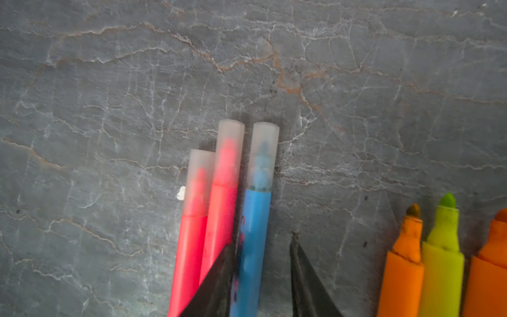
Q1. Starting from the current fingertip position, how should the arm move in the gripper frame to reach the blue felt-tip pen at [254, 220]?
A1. Should be 2mm left, 13mm up and 9mm forward.

